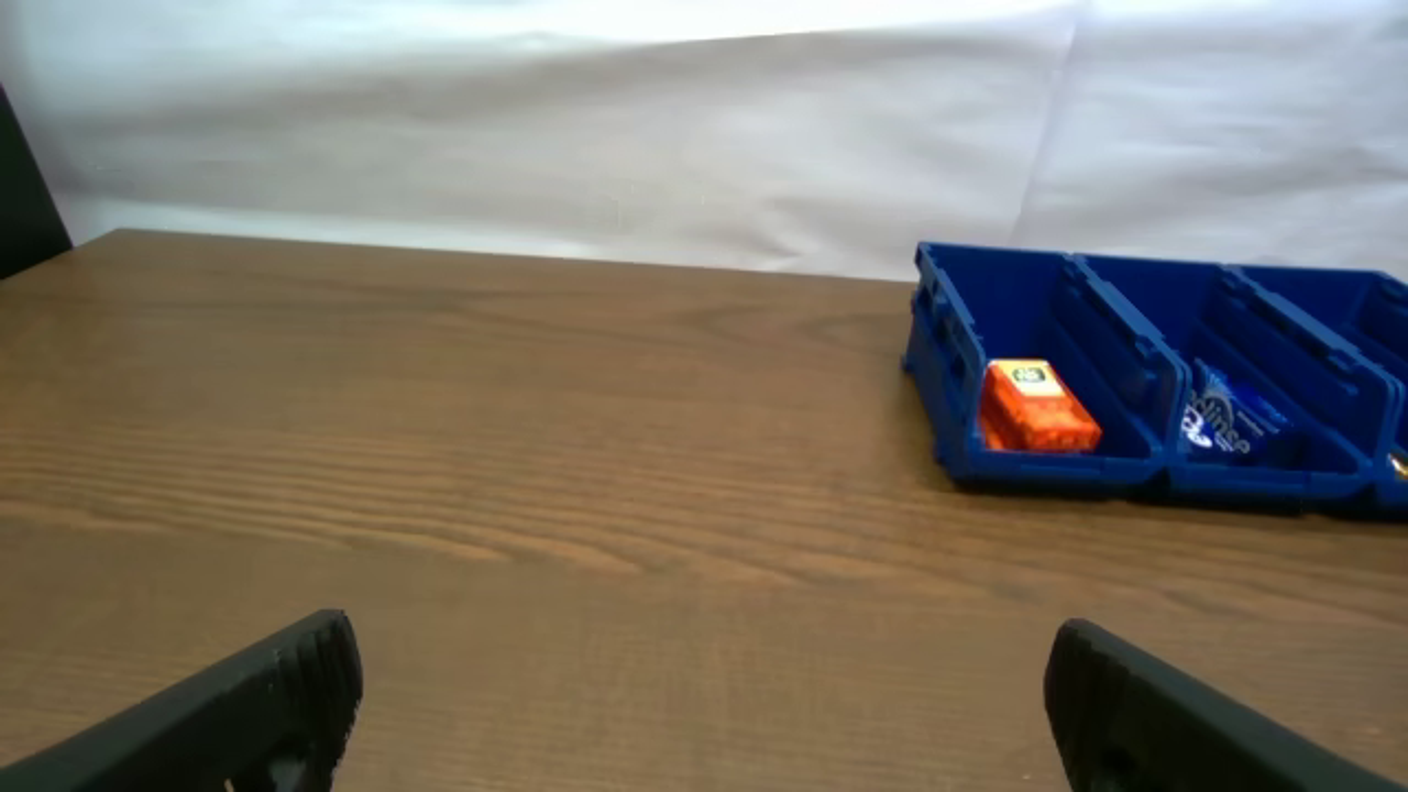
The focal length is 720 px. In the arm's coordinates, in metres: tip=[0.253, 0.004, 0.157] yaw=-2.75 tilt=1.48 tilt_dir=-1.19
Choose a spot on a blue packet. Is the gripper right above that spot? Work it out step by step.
Blue packet: at (1239, 432)
Spot straight below the gripper: below the picture
Gap right in the picture ≈ 0.289 m
Gap up in the picture ≈ 0.269 m
Picture right, in the arm's axes = (cos(yaw), sin(yaw)) = (cos(-2.75), sin(-2.75)) = (-0.924, -0.382)
Picture up, in the arm's axes = (-sin(yaw), cos(yaw)) = (0.382, -0.924)
Move = gap right × picture right + gap up × picture up = 0.289 × (-0.924, -0.382) + 0.269 × (0.382, -0.924) = (-0.164, -0.359) m
Goal = tip + move = (0.253, 0.004) + (-0.164, -0.359) = (0.089, -0.355) m
Length of the move = √((-0.164)² + (-0.359)²) = 0.395 m
Lined up (within 0.02 m)? 0.395 ≥ 0.02, so no
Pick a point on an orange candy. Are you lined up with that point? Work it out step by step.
Orange candy: at (1035, 419)
Spot straight below the gripper: below the picture
Gap right in the picture ≈ 0.169 m
Gap up in the picture ≈ 0.252 m
Picture right, in the arm's axes = (cos(yaw), sin(yaw)) = (cos(-2.75), sin(-2.75)) = (-0.924, -0.382)
Picture up, in the arm's axes = (-sin(yaw), cos(yaw)) = (0.382, -0.924)
Move = gap right × picture right + gap up × picture up = 0.169 × (-0.924, -0.382) + 0.252 × (0.382, -0.924) = (-0.060, -0.297) m
Goal = tip + move = (0.253, 0.004) + (-0.060, -0.297) = (0.193, -0.293) m
Length of the move = √((-0.060)² + (-0.297)²) = 0.303 m
Lined up (within 0.02 m)? 0.303 ≥ 0.02, so no
